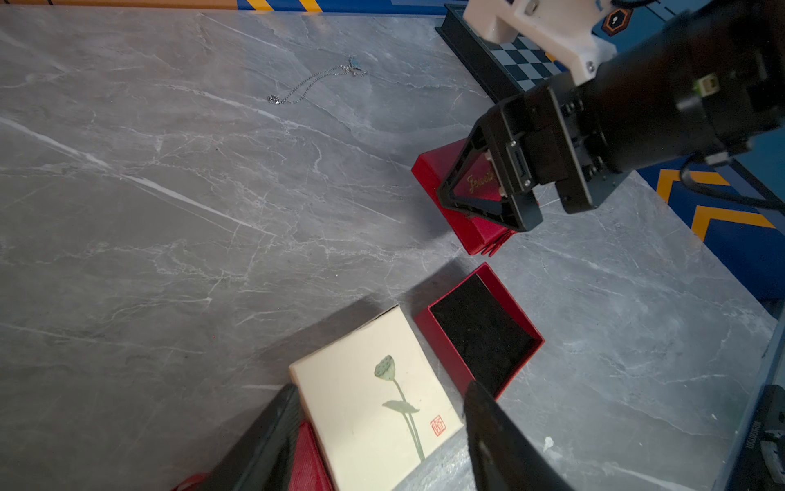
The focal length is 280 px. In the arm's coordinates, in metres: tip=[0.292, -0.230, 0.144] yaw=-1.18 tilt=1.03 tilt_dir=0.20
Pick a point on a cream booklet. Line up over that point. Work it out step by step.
Cream booklet: pixel (382, 415)
Where the gripper would land: (340, 405)
Offset right in the image ≈ 0.027 m
Offset up in the image ≈ -0.005 m
Image right, in the arm's axes = (cos(yaw), sin(yaw)) = (cos(-1.18), sin(-1.18)) = (0.381, -0.925)
Image up, in the arm's axes = (-sin(yaw), cos(yaw)) = (0.925, 0.381)
Move = offset right × image right + offset up × image up = 0.027 × (0.381, -0.925) + (-0.005) × (0.925, 0.381) = (0.006, -0.027) m
New position = tip + move = (0.292, -0.230) + (0.006, -0.027) = (0.298, -0.257) m
Length of the move = √(0.006² + (-0.027)²) = 0.028 m
Lined up before moving (within 0.02 m)? 0.028 ≥ 0.02, so no
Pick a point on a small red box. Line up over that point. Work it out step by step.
Small red box: pixel (454, 362)
Where the gripper would land: (340, 405)
Offset right in the image ≈ 0.094 m
Offset up in the image ≈ 0.029 m
Image right, in the arm's axes = (cos(yaw), sin(yaw)) = (cos(-1.18), sin(-1.18)) = (0.381, -0.925)
Image up, in the arm's axes = (-sin(yaw), cos(yaw)) = (0.925, 0.381)
Move = offset right × image right + offset up × image up = 0.094 × (0.381, -0.925) + 0.029 × (0.925, 0.381) = (0.063, -0.076) m
New position = tip + move = (0.292, -0.230) + (0.063, -0.076) = (0.355, -0.306) m
Length of the move = √(0.063² + (-0.076)²) = 0.099 m
Lined up before moving (within 0.02 m)? 0.099 ≥ 0.02, so no
